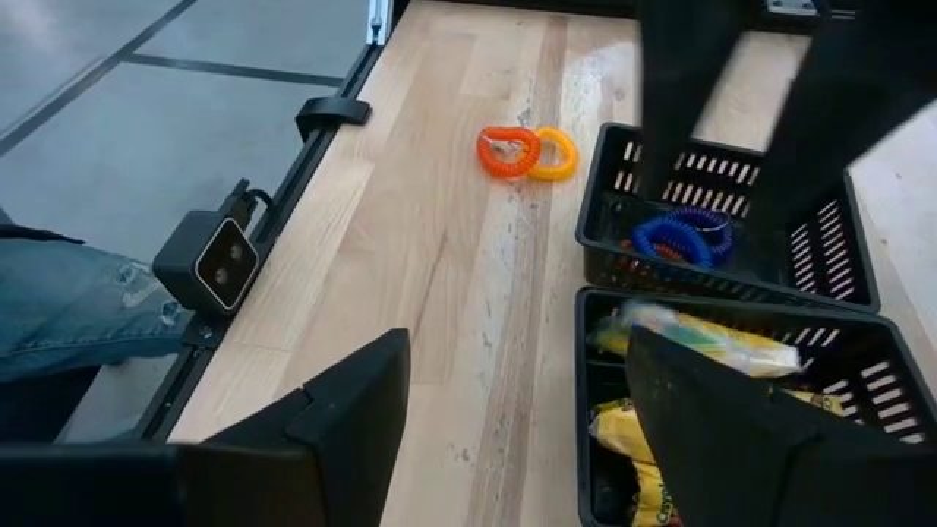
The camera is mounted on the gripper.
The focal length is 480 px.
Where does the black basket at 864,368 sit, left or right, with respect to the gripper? Right
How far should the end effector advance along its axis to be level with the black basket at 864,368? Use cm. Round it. 11cm
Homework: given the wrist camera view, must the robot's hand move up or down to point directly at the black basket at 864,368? Down
